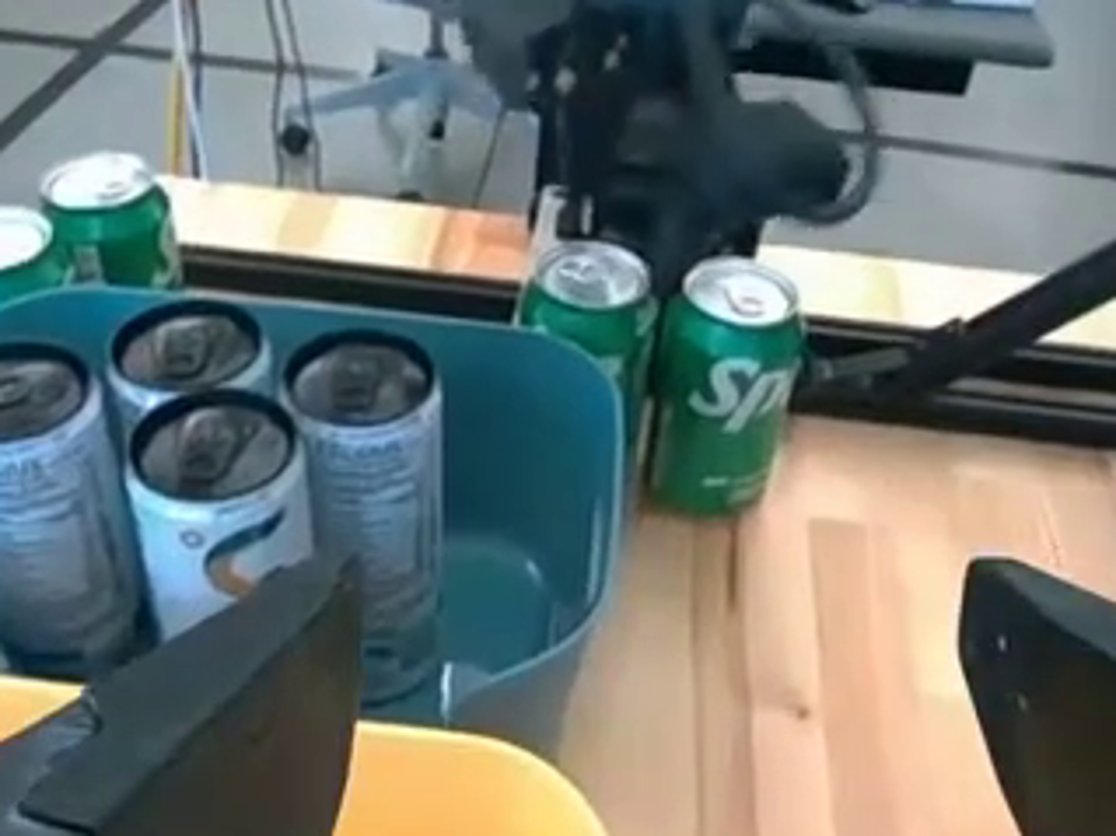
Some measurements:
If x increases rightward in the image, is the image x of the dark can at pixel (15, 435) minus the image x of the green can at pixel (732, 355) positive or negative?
negative

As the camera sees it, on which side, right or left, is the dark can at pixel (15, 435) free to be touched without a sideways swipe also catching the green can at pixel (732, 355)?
left

